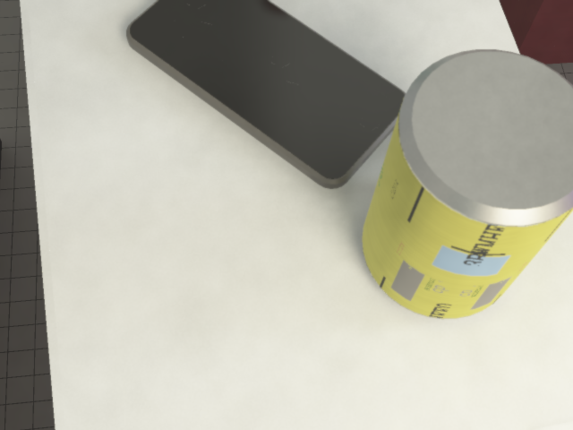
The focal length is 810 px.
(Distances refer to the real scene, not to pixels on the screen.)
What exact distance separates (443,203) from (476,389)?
11.8cm

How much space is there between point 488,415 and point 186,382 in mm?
133

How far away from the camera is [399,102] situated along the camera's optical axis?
41.0 cm

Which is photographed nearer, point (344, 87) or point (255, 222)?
point (255, 222)

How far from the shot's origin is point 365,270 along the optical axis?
379mm

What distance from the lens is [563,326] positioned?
37.1 centimetres

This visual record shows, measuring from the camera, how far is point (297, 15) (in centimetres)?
44.2

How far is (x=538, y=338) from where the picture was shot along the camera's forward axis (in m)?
0.368

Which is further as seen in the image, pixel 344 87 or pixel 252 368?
pixel 344 87

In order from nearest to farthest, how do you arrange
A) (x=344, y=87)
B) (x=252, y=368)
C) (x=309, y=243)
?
(x=252, y=368)
(x=309, y=243)
(x=344, y=87)

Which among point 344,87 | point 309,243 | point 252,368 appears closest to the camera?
point 252,368

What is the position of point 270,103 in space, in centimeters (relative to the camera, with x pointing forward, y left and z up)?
(40.7, 0.8, 5.6)

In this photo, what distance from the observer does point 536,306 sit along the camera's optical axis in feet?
1.230

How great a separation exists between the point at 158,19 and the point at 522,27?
1604 millimetres

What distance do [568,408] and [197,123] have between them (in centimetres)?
22.2

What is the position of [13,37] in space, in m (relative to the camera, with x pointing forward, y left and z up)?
(1.931, 0.649, 0.423)

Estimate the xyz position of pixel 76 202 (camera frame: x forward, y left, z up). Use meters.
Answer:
(0.387, 0.100, 0.006)

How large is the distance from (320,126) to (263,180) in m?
0.040

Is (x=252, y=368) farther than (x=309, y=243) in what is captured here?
No

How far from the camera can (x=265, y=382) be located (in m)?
0.354

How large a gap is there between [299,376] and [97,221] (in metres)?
0.120

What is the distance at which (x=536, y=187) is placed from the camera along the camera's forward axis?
0.906 ft

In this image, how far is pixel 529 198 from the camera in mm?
274
